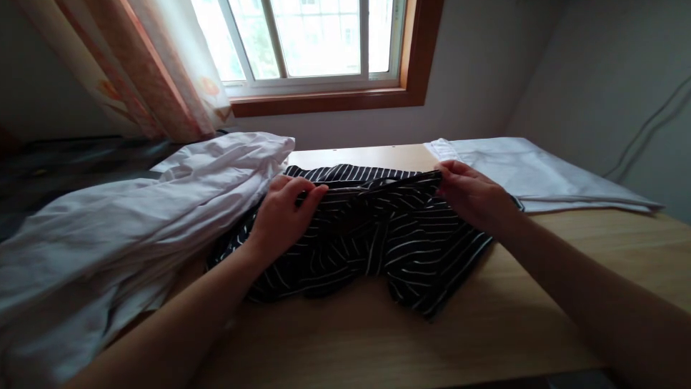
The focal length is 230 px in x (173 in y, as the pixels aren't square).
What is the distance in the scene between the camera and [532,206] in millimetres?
414

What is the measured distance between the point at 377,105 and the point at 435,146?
0.613 m

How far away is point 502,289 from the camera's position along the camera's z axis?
298 millimetres

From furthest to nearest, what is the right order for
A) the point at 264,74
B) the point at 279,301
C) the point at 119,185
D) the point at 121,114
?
the point at 264,74, the point at 121,114, the point at 119,185, the point at 279,301

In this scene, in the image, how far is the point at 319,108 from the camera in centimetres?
104.0

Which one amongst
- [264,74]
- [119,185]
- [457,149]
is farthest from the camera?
[264,74]

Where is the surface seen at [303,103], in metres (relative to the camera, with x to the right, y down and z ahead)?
(-0.195, -0.562, 1.004)

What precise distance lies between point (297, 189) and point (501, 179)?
0.456 meters

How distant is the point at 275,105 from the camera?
39.36 inches

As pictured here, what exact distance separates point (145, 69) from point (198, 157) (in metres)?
0.638

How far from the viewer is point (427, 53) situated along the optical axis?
88.5 centimetres

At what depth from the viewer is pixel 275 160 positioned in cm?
53.4

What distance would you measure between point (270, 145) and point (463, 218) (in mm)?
404

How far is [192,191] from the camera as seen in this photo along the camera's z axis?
0.348m

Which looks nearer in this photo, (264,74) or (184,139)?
(184,139)

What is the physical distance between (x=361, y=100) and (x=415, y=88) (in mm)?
269

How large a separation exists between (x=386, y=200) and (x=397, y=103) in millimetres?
988

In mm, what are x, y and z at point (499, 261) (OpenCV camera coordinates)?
(212, 120, 328)

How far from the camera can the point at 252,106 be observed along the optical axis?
3.278 feet

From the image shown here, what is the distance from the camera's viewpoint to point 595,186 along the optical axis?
0.443 m

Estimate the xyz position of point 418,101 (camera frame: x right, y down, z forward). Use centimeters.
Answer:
(36.2, -61.0, 105.6)

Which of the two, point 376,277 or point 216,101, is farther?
point 216,101

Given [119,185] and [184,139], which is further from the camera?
[184,139]
